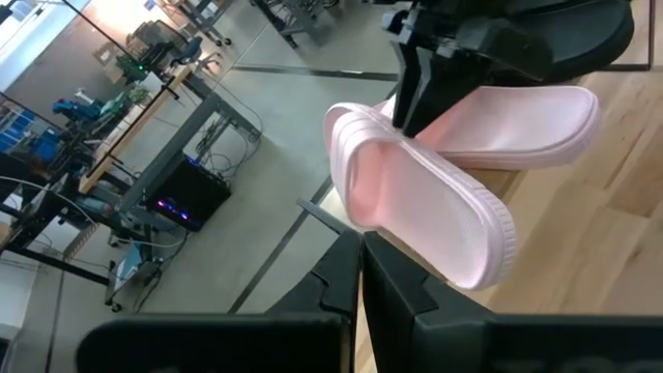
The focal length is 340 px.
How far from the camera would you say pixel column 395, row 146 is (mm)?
310 millimetres
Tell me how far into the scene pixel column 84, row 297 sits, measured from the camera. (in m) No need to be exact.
2.87 metres
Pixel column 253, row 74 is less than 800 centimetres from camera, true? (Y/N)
Y
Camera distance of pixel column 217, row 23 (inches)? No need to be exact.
172 inches
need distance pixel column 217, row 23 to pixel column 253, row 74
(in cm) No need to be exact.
108 centimetres
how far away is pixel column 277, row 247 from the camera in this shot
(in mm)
2061 millimetres
